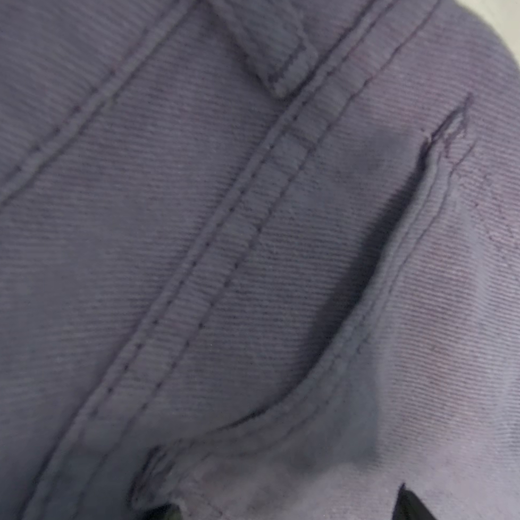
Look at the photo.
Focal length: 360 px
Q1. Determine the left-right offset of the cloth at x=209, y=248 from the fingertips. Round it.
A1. Estimate: 2 centimeters left.

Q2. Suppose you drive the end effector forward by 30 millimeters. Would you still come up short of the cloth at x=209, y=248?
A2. No

